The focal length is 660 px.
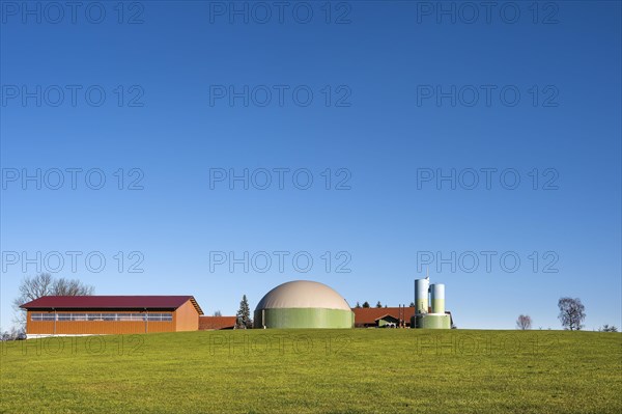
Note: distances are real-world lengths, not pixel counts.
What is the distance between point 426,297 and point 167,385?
45.4 metres

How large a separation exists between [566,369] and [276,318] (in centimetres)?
4218

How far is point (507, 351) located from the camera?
3719 cm

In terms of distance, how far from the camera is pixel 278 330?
58719 millimetres

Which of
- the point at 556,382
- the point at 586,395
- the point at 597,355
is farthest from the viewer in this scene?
the point at 597,355

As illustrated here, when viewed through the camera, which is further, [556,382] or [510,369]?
[510,369]

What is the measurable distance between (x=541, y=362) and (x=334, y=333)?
23.5 meters

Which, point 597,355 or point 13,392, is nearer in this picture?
point 13,392

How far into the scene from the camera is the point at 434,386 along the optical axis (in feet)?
73.8

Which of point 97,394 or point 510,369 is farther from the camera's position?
point 510,369

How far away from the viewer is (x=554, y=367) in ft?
94.3

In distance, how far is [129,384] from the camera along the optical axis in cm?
2525

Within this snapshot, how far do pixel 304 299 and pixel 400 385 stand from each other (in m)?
44.5

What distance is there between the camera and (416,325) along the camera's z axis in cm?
6494

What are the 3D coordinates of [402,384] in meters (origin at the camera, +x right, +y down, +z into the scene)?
(3.24, 6.26, 23.23)

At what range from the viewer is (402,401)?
62.5ft

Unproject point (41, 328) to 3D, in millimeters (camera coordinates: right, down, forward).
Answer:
(-31477, 14192, 77000)

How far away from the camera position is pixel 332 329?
57688 mm

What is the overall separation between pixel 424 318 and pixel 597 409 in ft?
156

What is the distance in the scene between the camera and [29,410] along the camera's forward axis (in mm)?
18688

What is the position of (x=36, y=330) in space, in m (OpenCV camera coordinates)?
(-32.06, 14.42, 76.94)

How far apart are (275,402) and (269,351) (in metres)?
21.2

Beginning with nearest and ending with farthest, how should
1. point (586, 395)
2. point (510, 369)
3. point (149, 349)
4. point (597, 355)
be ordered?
point (586, 395) → point (510, 369) → point (597, 355) → point (149, 349)
